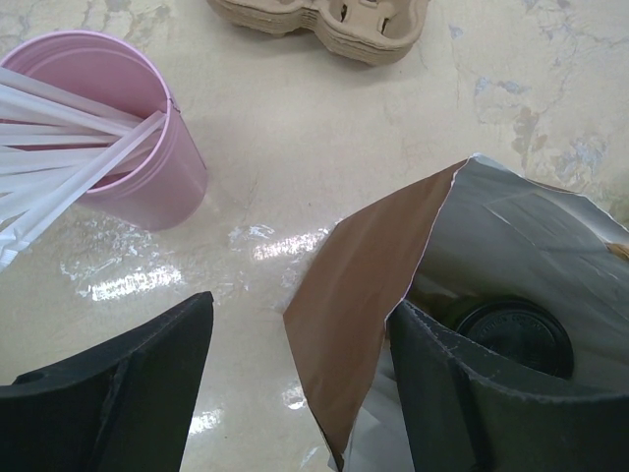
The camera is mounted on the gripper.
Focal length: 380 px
- end effector approach distance the pink cup at (90, 64): 19 cm
- hand lateral shift for the pink cup at (90, 64): left 15 cm
- lateral correction for the cardboard carrier at (357, 38): right 4 cm
